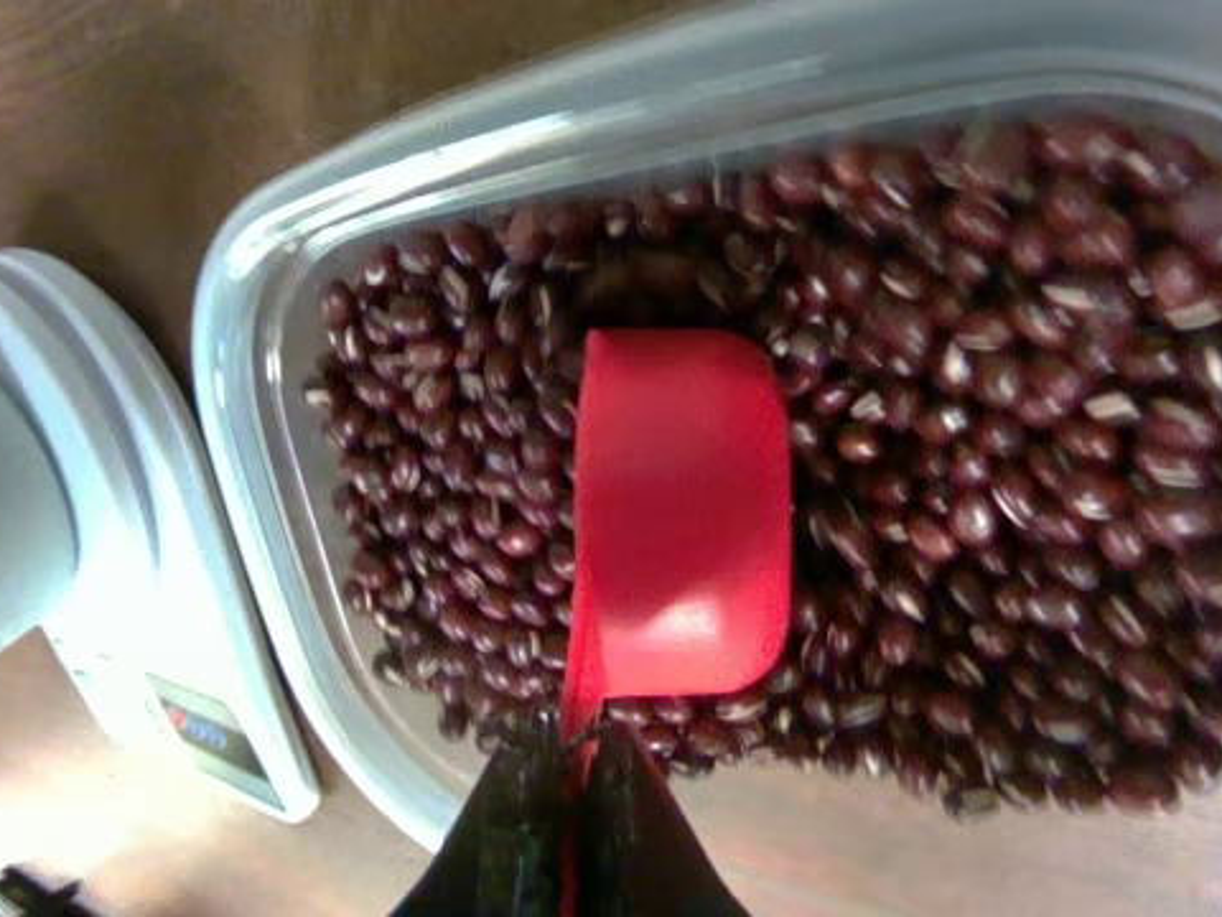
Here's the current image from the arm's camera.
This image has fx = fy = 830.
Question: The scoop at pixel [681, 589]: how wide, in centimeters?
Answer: 2.7

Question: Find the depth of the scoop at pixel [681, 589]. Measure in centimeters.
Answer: 10.0

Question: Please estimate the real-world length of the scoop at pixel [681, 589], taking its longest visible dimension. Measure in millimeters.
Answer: 47

